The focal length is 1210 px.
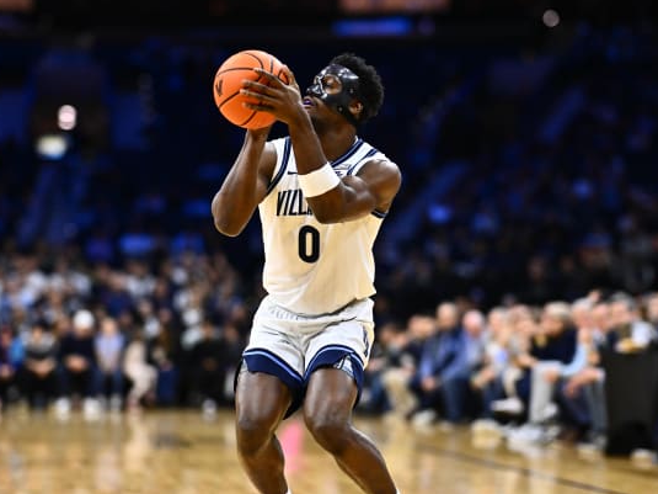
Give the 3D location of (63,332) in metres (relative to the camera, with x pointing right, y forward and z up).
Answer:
(-4.13, 18.71, -1.32)

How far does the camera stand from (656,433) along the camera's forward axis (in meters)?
11.4

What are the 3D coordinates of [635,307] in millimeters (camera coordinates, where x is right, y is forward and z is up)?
(3343, 13258, -658)

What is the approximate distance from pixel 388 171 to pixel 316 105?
1.52 feet

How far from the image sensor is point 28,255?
22.2 meters

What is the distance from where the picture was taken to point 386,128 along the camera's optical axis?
28385mm

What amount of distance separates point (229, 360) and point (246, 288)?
3297mm

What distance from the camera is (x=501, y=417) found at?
47.6 ft

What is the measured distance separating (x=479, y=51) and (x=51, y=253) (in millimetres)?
13680

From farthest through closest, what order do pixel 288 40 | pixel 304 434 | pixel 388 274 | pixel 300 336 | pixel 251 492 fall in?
1. pixel 288 40
2. pixel 388 274
3. pixel 304 434
4. pixel 251 492
5. pixel 300 336

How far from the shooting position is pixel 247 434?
5281 millimetres

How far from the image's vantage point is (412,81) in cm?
3073

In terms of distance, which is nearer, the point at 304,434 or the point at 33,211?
the point at 304,434

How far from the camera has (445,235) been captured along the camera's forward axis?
22636 mm

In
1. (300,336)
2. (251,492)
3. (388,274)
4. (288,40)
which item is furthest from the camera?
(288,40)

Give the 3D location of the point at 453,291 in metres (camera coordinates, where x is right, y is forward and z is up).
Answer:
(2.05, 20.02, -0.73)

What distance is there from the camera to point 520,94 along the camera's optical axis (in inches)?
1191

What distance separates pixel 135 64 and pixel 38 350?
14368mm

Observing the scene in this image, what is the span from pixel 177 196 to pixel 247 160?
2140 centimetres

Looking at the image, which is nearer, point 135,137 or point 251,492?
point 251,492

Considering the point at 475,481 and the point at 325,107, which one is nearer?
the point at 325,107

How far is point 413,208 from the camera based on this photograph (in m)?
26.6

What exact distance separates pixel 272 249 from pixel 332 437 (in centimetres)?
98
